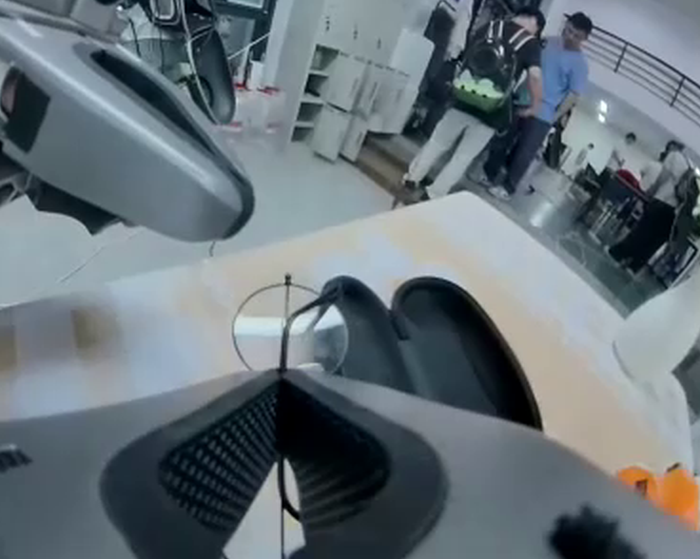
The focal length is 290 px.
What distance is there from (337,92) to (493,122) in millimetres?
1182

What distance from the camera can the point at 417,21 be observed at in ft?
6.97

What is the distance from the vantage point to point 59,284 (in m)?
0.83

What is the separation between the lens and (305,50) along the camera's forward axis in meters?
1.66

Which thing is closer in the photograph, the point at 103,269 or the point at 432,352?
the point at 432,352

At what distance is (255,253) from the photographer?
9.72 inches

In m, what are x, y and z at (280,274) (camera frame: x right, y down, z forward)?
(-0.060, -0.003, 0.244)

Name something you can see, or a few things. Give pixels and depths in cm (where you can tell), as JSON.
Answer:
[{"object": "empty case", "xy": [436, 350], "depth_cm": 23.8}, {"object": "glasses", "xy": [290, 329]}]

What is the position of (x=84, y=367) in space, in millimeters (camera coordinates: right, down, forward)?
(-157, 63, 130)

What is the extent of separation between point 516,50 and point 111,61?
1994mm

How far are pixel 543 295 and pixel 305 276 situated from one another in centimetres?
34.7

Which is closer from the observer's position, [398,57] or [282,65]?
[282,65]

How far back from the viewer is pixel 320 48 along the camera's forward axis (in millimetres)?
1707

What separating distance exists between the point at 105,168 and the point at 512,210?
281.2 centimetres

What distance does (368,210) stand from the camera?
2062 millimetres

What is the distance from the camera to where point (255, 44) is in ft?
5.97

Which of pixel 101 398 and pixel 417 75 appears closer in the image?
pixel 101 398

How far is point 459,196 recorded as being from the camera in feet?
1.77
